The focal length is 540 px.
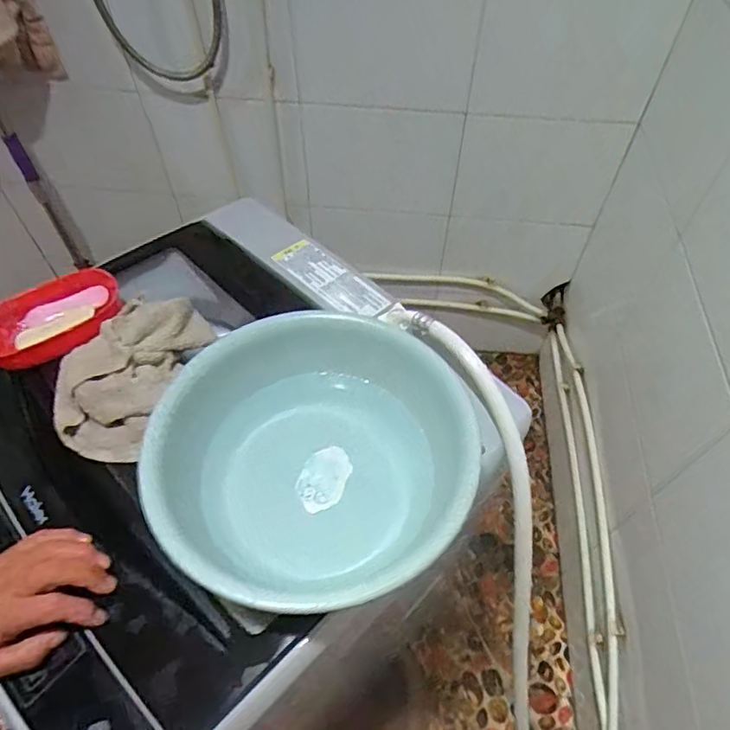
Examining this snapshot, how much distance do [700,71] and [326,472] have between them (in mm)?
963

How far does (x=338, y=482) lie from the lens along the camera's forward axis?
0.485 m

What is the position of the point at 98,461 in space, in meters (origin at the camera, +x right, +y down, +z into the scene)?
(-0.244, 0.088, 0.498)

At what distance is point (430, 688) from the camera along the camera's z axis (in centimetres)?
115.9

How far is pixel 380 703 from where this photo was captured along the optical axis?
1151 millimetres

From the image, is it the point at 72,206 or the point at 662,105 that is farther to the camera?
the point at 72,206

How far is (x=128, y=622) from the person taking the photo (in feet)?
1.410

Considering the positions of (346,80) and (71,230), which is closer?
(346,80)

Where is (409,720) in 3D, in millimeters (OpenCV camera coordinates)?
(93, 744, 1137)

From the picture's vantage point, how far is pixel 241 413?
0.496 metres

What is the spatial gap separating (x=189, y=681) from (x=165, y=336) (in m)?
0.308

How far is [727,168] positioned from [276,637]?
80.7 centimetres

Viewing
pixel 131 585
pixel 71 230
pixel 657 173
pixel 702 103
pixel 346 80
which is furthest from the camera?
pixel 71 230

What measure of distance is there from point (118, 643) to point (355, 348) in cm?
30.8

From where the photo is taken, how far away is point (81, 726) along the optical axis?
0.405 m

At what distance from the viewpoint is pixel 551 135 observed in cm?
103.6

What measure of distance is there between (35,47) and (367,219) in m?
0.673

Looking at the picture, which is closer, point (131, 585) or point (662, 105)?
point (131, 585)

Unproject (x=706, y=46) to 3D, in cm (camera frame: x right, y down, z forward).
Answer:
(56.3, -52.6, 89.8)

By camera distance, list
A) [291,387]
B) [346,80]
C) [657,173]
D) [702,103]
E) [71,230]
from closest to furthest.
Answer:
[291,387]
[702,103]
[657,173]
[346,80]
[71,230]

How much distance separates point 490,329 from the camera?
1.492 m

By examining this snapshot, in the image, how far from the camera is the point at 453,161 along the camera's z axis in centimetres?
113.4

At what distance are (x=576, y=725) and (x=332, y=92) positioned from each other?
4.803 ft
